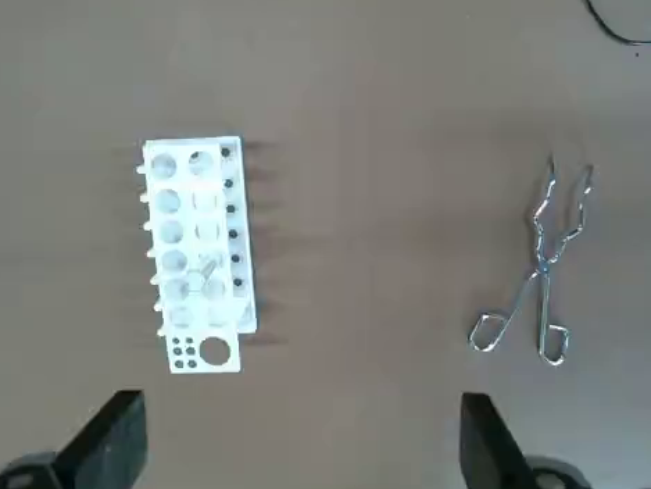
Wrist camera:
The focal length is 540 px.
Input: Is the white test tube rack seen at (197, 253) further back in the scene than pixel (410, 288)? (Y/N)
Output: N
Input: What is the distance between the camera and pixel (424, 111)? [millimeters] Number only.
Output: 549
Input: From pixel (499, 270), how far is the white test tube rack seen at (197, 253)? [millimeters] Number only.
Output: 322
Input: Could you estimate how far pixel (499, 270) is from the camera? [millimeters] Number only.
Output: 590
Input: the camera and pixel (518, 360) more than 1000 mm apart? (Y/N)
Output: N
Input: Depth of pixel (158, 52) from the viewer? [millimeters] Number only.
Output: 547
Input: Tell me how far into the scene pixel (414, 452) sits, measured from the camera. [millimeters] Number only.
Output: 658
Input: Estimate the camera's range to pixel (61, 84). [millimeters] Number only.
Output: 561
